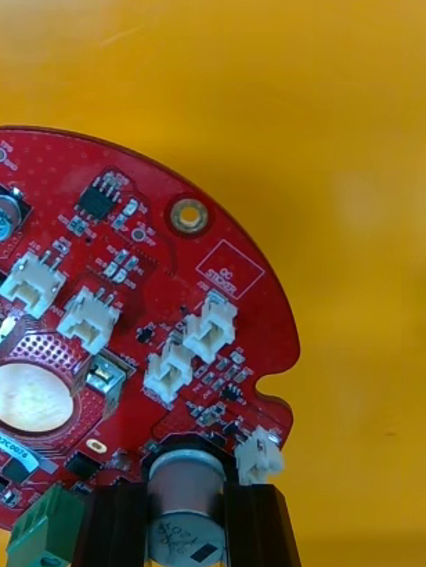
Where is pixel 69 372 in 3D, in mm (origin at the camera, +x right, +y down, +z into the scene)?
(-27, 17, 102)

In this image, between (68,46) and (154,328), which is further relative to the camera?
(68,46)

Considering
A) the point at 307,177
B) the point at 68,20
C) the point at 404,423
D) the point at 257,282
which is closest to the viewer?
the point at 257,282

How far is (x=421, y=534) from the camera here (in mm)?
213

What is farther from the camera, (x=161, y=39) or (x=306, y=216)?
(x=306, y=216)

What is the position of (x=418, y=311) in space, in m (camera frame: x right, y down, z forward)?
(0.062, 0.008, 0.168)

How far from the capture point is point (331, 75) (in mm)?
134

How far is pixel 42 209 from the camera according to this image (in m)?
0.09

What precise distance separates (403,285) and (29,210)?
115 mm

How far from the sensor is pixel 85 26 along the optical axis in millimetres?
122

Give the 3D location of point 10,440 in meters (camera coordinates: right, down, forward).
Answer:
(-0.040, 0.031, 0.108)

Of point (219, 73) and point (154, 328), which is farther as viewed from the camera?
point (219, 73)

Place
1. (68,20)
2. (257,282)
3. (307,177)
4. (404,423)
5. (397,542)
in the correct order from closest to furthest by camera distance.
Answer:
(257,282)
(68,20)
(307,177)
(404,423)
(397,542)

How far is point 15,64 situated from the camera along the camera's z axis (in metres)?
0.12

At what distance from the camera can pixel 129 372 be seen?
10.2 centimetres

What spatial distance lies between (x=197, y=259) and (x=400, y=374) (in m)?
0.11

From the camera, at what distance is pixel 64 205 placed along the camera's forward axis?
0.292 ft

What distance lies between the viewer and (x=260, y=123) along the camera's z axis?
13.7 cm

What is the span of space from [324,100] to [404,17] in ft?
0.09

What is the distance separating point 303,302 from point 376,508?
0.09m

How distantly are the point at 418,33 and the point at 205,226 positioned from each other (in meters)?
0.09

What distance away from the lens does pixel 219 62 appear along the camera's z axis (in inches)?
5.11
